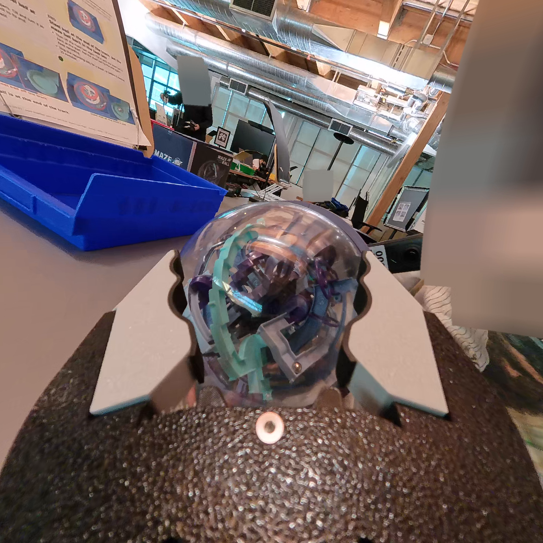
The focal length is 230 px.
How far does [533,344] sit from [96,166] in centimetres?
66.6

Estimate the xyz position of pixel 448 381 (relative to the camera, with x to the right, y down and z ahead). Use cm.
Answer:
(4.9, 3.0, 6.3)

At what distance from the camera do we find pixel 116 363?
67 mm

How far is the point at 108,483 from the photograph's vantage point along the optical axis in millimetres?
42

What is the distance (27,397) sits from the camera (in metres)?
0.14

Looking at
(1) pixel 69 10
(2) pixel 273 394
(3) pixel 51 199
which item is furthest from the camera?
(1) pixel 69 10

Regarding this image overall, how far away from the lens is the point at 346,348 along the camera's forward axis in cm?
7.2

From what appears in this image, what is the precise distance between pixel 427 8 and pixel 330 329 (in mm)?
4847

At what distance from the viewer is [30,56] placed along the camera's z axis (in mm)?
345

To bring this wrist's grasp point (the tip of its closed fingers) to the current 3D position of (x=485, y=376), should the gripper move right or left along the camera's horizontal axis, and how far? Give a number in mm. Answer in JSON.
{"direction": "right", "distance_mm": 218}

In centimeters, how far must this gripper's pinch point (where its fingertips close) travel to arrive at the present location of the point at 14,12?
54.4

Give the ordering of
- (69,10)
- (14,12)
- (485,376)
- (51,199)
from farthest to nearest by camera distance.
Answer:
(69,10) > (14,12) > (51,199) > (485,376)

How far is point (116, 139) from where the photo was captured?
0.46 m

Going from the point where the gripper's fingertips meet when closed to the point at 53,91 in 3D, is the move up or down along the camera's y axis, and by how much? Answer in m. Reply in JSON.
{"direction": "up", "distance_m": 0.278}

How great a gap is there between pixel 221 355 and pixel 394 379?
0.09 metres

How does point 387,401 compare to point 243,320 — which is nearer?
point 387,401

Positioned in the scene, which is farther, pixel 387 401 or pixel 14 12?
pixel 14 12

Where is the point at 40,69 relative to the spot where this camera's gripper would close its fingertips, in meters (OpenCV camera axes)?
(-0.360, -0.301, 0.203)

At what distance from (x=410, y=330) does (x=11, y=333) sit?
26.0 centimetres

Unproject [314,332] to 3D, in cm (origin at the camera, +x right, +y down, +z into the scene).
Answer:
(2.6, 3.6, 13.4)

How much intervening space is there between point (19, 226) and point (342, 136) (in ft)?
15.79

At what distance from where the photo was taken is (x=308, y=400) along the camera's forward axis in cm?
13.1

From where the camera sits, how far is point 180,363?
0.221 ft

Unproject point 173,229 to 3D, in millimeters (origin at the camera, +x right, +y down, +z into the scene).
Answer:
(-177, -75, 410)

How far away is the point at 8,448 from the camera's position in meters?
0.12

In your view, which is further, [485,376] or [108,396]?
[485,376]

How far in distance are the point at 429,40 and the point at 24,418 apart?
194.90 inches
